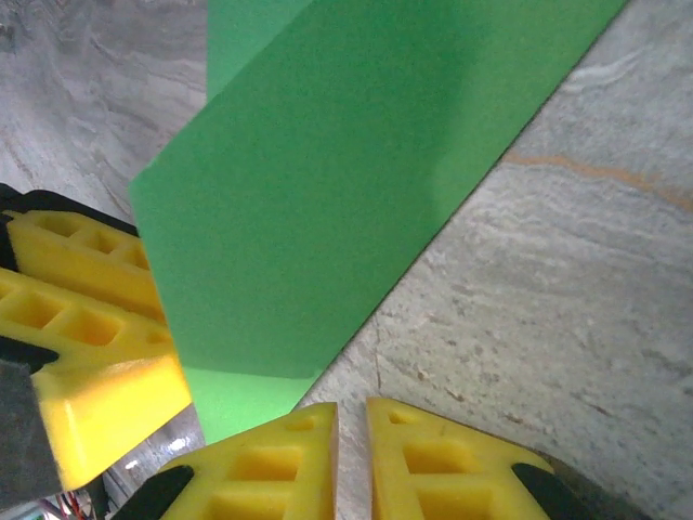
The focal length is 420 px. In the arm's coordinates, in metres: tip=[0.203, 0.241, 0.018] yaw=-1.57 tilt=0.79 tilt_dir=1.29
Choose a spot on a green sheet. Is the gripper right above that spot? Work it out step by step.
Green sheet: pixel (413, 91)
Spot straight below the gripper: (366, 411)
Offset right in the image ~ 0.015 m
Offset up in the image ~ 0.066 m
Image right, in the arm's axes = (cos(yaw), sin(yaw)) = (cos(-1.57), sin(-1.57)) = (0.001, -1.000)
Image up, in the arm's axes = (-sin(yaw), cos(yaw)) = (1.000, 0.001)
Move = offset right * image right + offset up * image up = 0.015 * (0.001, -1.000) + 0.066 * (1.000, 0.001) = (0.066, -0.015) m
Goal = tip + move = (0.203, 0.241) + (0.066, -0.015) = (0.269, 0.226) m
Length of the move = sqrt(0.066**2 + (-0.015)**2) = 0.068 m
Lined up (within 0.02 m)? 0.068 >= 0.02, so no
